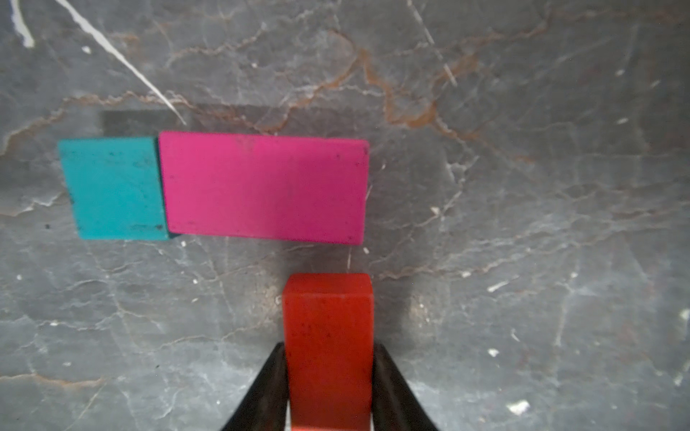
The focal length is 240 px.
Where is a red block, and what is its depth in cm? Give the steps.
Position in the image: (327, 301)
Endpoints: (286, 352), (372, 352)
Size in the image = 372 − 286 = 86 px
True size ≈ 2.8 cm
Distance = focal length × true size ÷ size in the image = 240 × 2.8 ÷ 86 = 7.8 cm
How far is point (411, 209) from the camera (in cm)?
8.4
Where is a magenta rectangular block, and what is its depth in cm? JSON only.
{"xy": [271, 187], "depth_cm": 7.0}
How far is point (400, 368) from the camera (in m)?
0.098
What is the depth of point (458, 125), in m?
0.077
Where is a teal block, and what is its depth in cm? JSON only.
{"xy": [111, 168], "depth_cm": 7.2}
